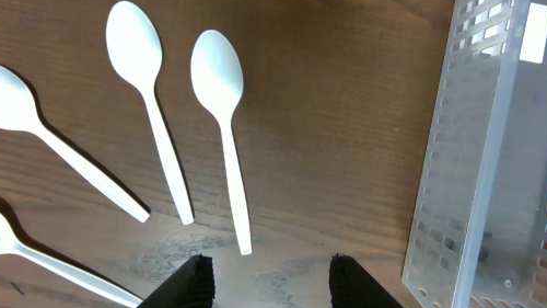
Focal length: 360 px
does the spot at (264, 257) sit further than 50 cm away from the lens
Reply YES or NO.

NO

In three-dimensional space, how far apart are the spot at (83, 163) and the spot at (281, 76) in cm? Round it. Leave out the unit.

16

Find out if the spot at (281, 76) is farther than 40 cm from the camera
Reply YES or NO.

NO

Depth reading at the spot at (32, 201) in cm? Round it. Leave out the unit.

26

